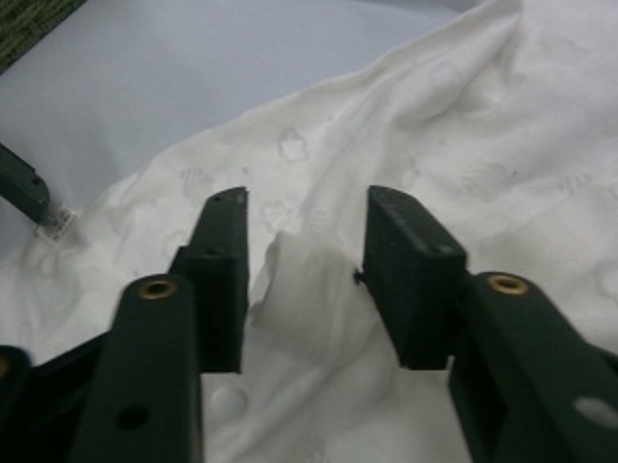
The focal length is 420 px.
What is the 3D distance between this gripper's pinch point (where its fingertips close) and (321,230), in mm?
35

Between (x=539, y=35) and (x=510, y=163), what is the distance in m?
0.050

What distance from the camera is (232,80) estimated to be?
21.7 centimetres

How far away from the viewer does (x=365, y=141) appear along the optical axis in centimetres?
15.6

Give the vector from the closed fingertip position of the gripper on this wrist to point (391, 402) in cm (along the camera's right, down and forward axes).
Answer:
(2.1, 3.9, 0.1)

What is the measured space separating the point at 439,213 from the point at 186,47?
0.175m

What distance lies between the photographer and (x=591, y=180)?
13.9 centimetres

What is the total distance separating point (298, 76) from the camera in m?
0.206

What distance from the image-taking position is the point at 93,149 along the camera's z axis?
0.221m

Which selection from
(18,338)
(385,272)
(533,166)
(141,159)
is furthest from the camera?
(141,159)

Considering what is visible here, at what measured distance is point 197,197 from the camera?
18.6 cm

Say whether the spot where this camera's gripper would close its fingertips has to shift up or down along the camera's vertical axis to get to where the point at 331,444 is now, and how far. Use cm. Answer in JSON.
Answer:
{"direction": "down", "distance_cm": 5.1}

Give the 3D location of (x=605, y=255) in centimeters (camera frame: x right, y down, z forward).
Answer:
(8.8, 0.7, 13.2)

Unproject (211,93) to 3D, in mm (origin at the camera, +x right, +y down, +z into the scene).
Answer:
(-51, -72, 216)

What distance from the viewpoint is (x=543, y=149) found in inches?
5.91

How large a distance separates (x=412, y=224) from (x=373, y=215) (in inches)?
0.68

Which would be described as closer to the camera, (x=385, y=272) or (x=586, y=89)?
(x=385, y=272)

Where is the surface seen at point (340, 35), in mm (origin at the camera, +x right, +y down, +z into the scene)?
(15, -98, 210)

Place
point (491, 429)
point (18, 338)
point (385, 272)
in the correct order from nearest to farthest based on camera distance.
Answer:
point (491, 429) < point (385, 272) < point (18, 338)

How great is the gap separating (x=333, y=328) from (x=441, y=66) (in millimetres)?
110

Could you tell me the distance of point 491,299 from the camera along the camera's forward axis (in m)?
0.073

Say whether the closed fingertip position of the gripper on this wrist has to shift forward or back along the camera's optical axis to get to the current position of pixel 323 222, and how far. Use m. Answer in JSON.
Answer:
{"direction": "forward", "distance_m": 0.037}

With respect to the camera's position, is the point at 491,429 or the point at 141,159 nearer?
the point at 491,429

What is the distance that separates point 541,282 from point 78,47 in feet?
0.969

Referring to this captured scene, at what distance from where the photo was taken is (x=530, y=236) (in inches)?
5.41

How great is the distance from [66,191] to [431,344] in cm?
20.3

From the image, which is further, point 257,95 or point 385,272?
point 257,95
